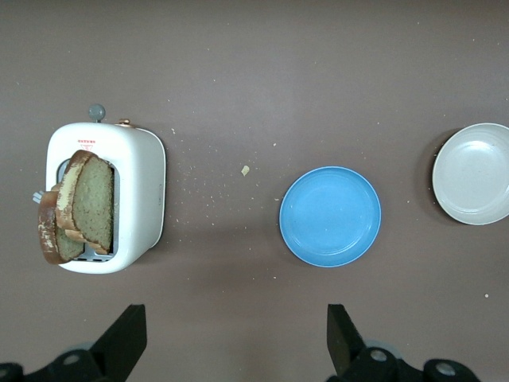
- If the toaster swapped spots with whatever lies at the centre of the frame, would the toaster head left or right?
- right
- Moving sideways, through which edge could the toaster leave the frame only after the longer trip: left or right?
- right
